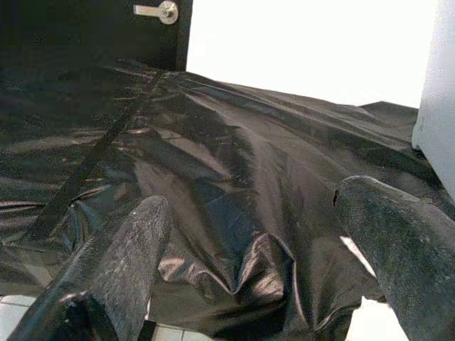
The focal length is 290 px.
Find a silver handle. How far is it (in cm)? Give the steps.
Pixel: (160, 11)
Edges: (134, 12), (178, 12)
Size in the image = 178 − 134 = 44 px
Physical size ≈ 12.4 cm
Depth = focal length × physical size / size in the image = 290 × 12.4 / 44 = 81.7 cm
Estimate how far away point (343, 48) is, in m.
0.789
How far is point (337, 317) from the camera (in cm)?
19.4
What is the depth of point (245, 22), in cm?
77.0
